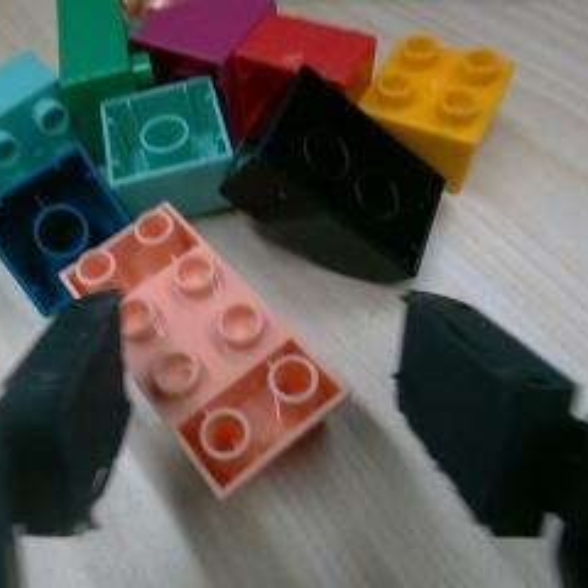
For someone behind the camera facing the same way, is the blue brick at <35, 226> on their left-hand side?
yes

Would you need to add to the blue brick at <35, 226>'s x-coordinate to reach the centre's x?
yes

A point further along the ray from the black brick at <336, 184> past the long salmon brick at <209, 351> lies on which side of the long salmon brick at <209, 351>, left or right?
left

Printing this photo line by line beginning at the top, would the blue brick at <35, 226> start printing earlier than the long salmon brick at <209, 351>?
yes

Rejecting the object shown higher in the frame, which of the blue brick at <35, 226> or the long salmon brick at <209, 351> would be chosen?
the long salmon brick

